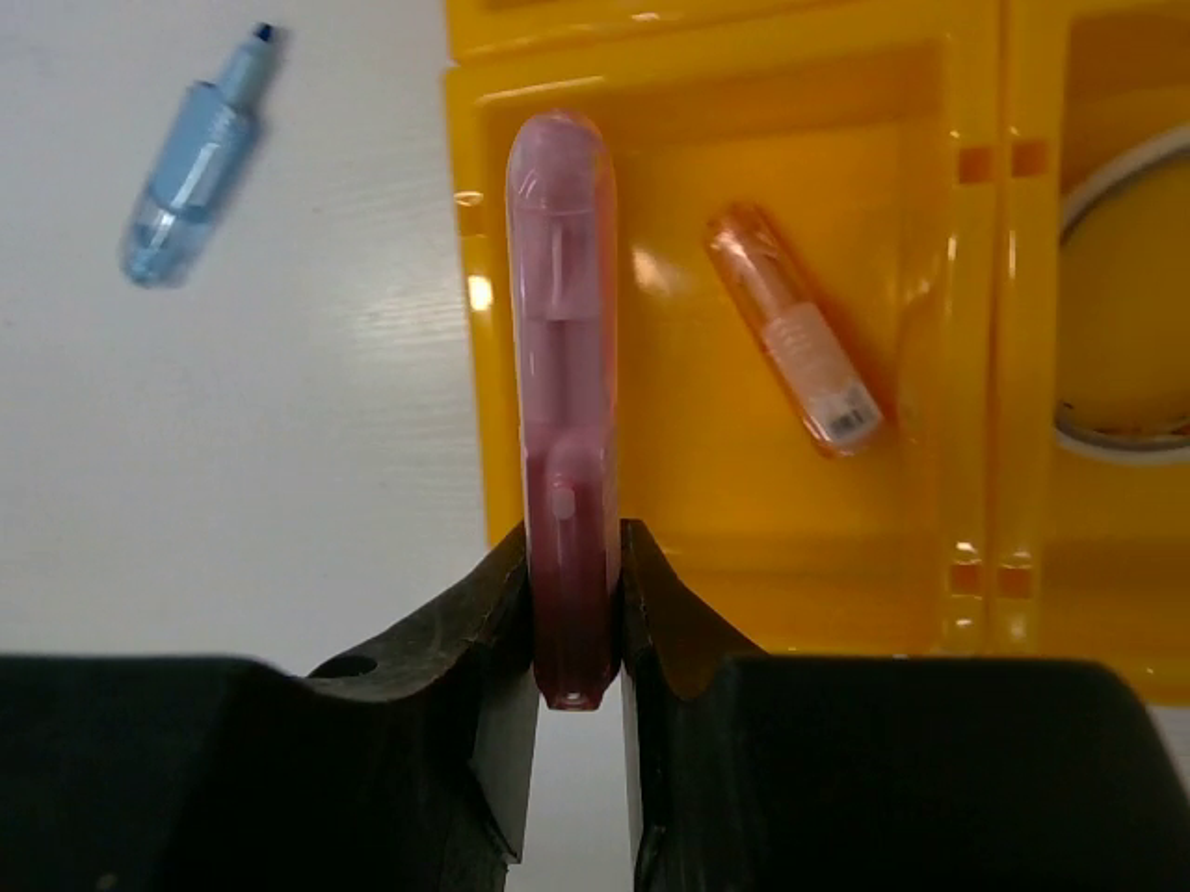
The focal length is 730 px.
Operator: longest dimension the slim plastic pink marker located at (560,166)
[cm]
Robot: about 8.2 cm
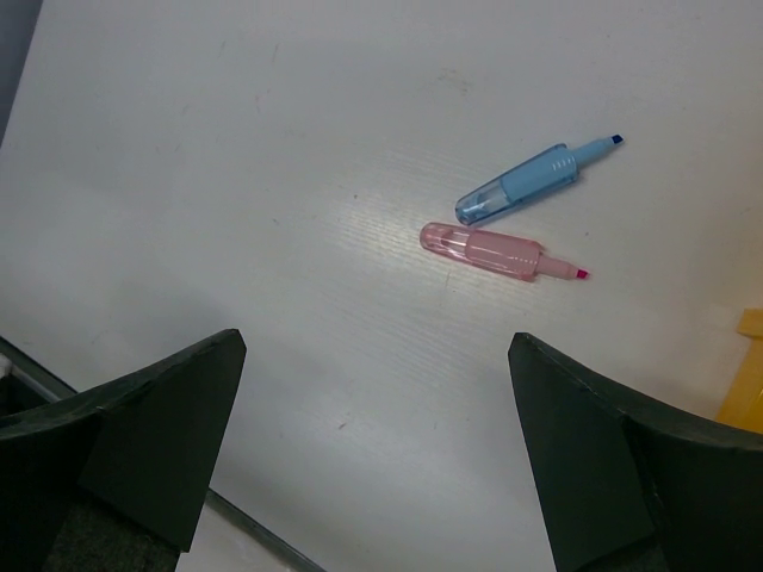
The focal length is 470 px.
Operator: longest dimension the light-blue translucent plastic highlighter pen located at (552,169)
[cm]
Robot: about 11.4 cm
